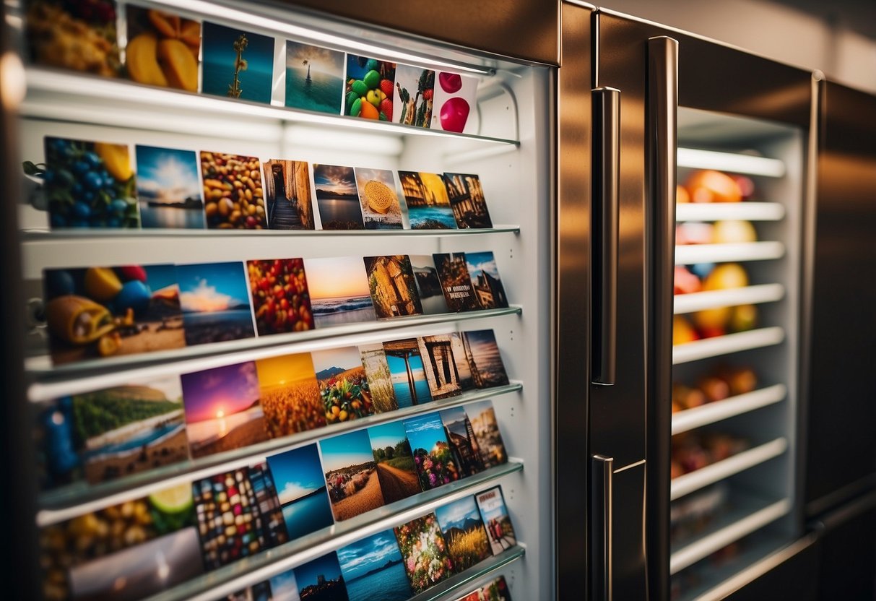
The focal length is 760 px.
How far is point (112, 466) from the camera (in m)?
0.853
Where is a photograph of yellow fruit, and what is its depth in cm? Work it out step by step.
Position in the image: (162, 49)
Edges: (130, 6), (194, 91)
Apparent size = √((194 - 130)² + (91 - 6)²) = 106 px
True size ≈ 12.5 cm
Distance = focal length × true size / apparent size = 760 × 12.5 / 106 = 89.6 cm
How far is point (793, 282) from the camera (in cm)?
154.2
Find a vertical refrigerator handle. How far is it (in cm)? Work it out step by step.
Position in the image: (606, 232)
Edges: (604, 385), (606, 87)
Apparent size = √((606 - 604)² + (385 - 87)²) = 298 px
True size ≈ 44.5 cm
Distance = focal length × true size / apparent size = 760 × 44.5 / 298 = 113.5 cm
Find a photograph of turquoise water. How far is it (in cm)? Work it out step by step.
Position in the image: (235, 66)
Edges: (204, 29), (270, 97)
Apparent size = √((270 - 204)² + (97 - 29)²) = 95 px
True size ≈ 11.7 cm
Distance = focal length × true size / apparent size = 760 × 11.7 / 95 = 93.6 cm
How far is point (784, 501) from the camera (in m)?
1.567
